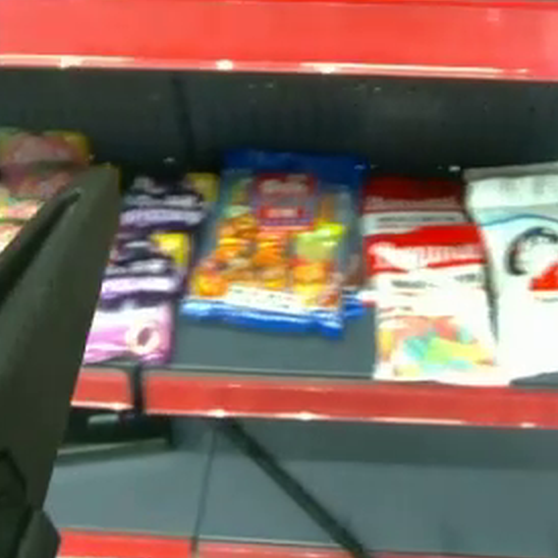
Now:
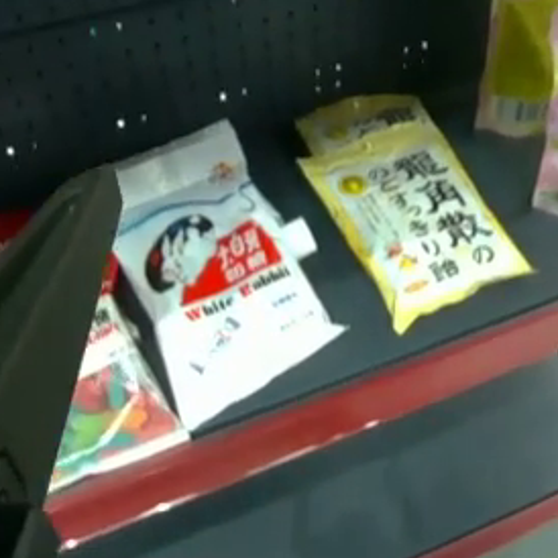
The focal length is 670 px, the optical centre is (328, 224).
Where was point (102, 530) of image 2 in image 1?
[428, 420]
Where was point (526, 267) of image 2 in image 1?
out of view
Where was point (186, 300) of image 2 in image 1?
[530, 287]
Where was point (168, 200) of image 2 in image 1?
[529, 210]
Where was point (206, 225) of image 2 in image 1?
[554, 238]
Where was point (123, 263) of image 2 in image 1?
[489, 245]
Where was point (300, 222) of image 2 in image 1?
out of view
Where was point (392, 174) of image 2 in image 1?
out of view
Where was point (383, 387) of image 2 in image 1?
out of view
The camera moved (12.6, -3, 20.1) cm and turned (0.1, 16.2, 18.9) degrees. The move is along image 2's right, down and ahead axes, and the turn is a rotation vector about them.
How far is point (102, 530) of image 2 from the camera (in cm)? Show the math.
Match in image 1: (428, 420)
Lens distortion: small
Without the rotation = (428, 420) rotated by (-0.1, -16.2, -18.9) degrees = (298, 407)
Parallax in x = 298 - 102 = 196 px
Pixels from centre = 298 - 328 = -30 px
Depth = (focal length · move right - pixels from centre · move ahead) / parallax = (670 · 12.6 - (-30) · 20.1) / 196 = (8442 - (-603)) / 196 = 9045 / 196 = 46.1 cm
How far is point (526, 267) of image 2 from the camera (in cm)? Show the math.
Match in image 1: out of view, so can't triangulate
Depth ≈ 55.9 cm
